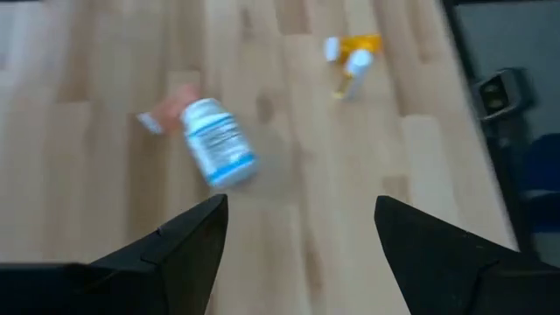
Which object has less sideways clearance from the picture's right border, the white bottle @ (224,156) or the white cap @ (331,42)?
the white cap
In standard pixel coordinates, does the white bottle @ (224,156) have a larger x-coordinate than the white cap @ (331,42)?
no
